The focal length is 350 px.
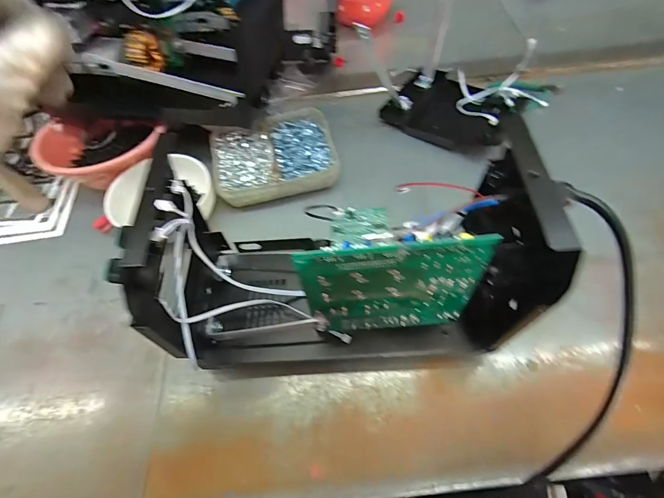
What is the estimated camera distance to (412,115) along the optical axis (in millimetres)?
584

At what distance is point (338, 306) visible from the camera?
336mm

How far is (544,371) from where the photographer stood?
374 mm

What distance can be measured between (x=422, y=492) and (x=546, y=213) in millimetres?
279

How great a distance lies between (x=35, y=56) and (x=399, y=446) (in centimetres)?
41.0

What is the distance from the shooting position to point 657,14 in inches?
27.64

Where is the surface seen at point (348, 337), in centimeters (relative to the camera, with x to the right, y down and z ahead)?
(2.0, 10.0, 39.0)

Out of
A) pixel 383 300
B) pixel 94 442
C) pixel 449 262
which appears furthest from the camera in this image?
pixel 94 442

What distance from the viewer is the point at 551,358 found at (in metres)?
0.38

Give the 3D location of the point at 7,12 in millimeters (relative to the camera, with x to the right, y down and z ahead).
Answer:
(-168, -123, 186)

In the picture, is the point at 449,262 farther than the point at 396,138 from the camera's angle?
No

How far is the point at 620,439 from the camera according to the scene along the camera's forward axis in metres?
0.33

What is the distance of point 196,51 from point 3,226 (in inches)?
14.64

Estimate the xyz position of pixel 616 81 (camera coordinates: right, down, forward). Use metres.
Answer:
(0.497, -0.292, 0.593)

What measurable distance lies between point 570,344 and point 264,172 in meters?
0.45

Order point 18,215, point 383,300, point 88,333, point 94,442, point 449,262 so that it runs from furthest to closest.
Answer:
point 18,215, point 88,333, point 94,442, point 383,300, point 449,262

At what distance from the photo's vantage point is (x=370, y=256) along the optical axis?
0.26 meters

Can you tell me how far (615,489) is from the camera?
83.3 cm

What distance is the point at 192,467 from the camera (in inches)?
14.08

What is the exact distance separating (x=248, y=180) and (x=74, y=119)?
0.971 ft

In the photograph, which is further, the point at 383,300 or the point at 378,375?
the point at 378,375

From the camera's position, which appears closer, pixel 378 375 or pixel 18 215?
pixel 378 375

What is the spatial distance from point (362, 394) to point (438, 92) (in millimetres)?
505
